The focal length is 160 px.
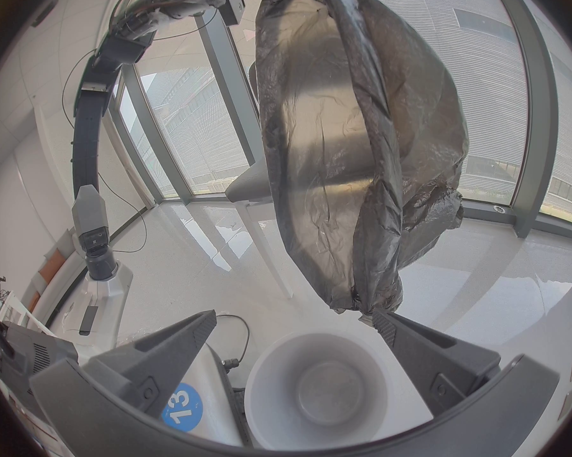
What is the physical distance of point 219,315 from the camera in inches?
23.16

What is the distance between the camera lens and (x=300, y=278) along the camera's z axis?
0.635m

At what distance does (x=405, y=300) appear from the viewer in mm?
425

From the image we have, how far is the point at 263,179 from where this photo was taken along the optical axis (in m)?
0.305
